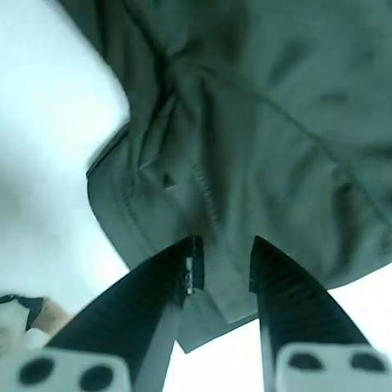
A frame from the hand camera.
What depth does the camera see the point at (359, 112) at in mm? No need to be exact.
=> ~165 millimetres.
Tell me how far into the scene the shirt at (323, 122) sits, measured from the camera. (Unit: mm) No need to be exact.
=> ~167 millimetres.
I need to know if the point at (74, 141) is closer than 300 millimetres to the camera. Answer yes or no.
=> Yes.
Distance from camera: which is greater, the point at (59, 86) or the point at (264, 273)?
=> The point at (59, 86).
